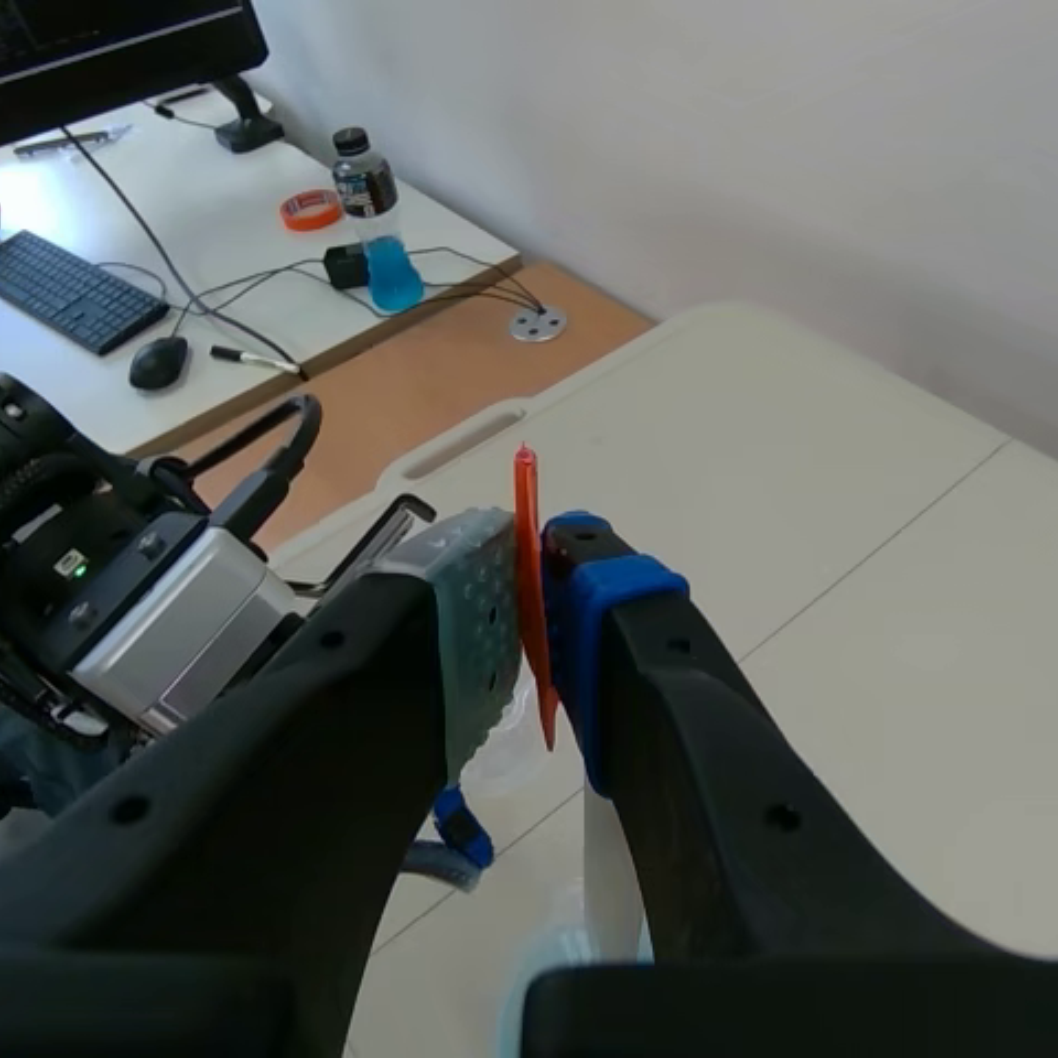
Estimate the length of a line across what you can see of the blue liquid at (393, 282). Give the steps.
True size ≈ 9.1 cm
Edge pixels: (373, 241), (405, 306)
Size in pixels = sqrt((405 - 373)^2 + (306 - 241)^2) = 72 px
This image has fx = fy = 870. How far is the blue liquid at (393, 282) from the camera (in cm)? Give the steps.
Distance from the camera = focal length * true size / size in pixels = 870 * 9.1 / 72 = 110.0 cm
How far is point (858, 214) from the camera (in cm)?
74.9
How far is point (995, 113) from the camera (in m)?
0.605
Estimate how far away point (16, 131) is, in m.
1.208
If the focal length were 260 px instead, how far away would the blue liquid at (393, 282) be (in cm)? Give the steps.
Distance from the camera = focal length * true size / size in pixels = 260 * 9.1 / 72 = 32.9 cm
